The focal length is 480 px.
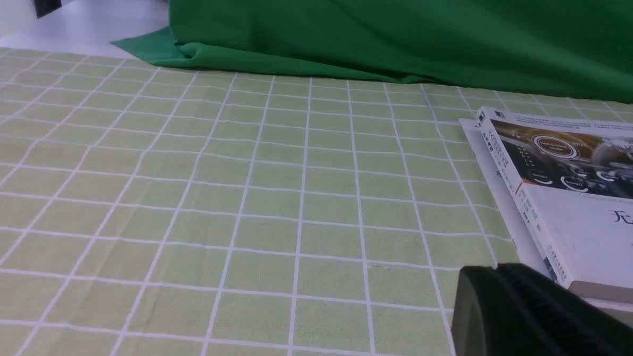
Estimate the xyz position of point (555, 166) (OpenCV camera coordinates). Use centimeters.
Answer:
(19.7, -1.0, 39.9)

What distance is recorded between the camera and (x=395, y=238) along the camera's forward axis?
36.3cm

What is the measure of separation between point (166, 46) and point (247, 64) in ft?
0.42

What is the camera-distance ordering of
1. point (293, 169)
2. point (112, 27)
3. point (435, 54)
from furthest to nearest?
point (112, 27) → point (435, 54) → point (293, 169)

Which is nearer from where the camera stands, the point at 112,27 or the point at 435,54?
the point at 435,54

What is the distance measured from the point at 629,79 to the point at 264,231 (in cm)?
53.2

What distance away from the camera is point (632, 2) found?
570 mm

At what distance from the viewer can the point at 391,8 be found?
0.57 m

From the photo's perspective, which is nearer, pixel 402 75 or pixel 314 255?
pixel 314 255

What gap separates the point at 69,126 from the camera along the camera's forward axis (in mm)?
467

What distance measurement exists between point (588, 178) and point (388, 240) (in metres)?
0.17

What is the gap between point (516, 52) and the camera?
59.8 centimetres

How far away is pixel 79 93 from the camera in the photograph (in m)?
0.53

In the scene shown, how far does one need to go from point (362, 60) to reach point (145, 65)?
10.83 inches

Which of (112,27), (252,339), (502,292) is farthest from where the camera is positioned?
(112,27)

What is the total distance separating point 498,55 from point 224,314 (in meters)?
0.48

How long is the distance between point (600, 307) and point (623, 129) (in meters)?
0.24

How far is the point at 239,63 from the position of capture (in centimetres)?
60.5

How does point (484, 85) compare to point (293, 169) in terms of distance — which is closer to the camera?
point (293, 169)

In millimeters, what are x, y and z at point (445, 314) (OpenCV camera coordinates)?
(81, 86, 304)

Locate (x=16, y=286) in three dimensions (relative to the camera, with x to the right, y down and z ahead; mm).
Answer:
(-186, 67, 298)

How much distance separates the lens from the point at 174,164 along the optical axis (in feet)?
1.40

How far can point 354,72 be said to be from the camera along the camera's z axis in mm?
615
